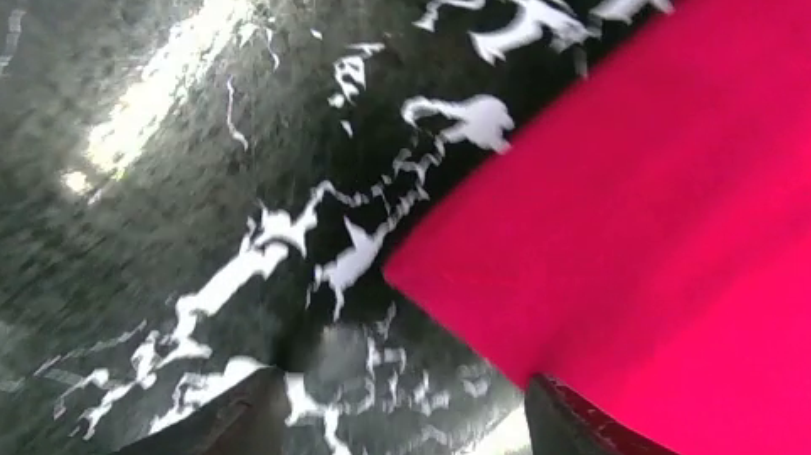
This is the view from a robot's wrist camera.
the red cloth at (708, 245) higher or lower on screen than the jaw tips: Higher.
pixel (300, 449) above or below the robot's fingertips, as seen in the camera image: Below.
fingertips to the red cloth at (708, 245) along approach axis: 0.6 in.
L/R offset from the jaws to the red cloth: Right by 2.5 in.
